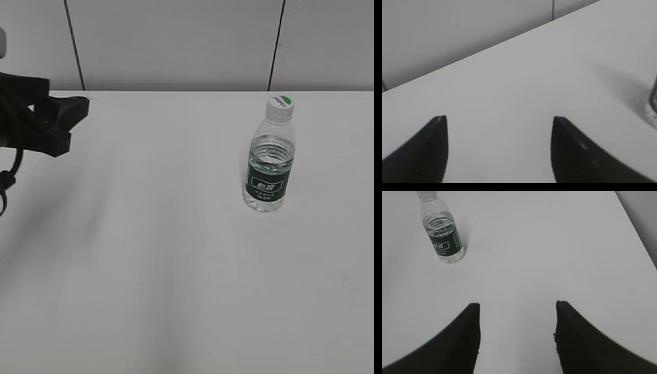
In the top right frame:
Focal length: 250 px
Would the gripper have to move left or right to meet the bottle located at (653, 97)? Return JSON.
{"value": "right"}
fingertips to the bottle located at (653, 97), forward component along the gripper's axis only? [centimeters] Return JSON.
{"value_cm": 18.9}
